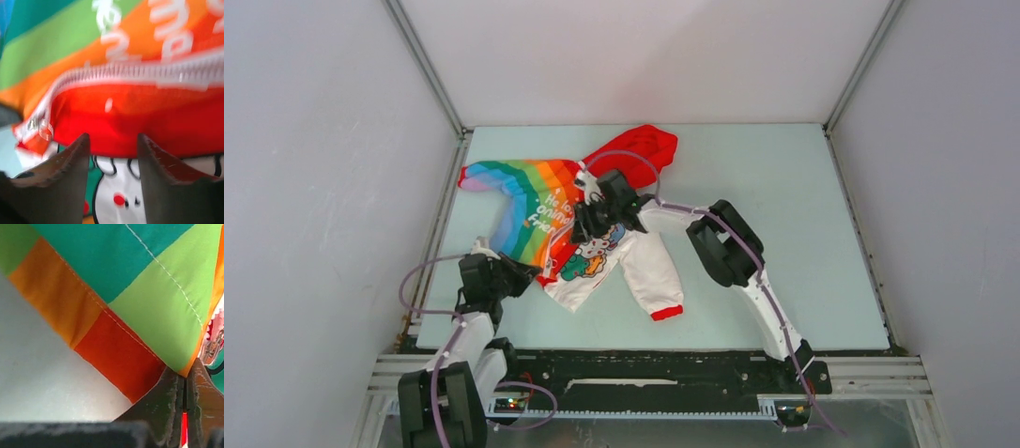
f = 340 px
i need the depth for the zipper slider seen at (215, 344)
Around 176mm
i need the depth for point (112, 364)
Around 141mm
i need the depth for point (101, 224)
Around 97mm
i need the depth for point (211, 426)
Around 75mm
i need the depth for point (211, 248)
Around 104mm
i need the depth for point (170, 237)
Around 100mm
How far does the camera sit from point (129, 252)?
Around 100mm
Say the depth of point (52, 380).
Around 140mm
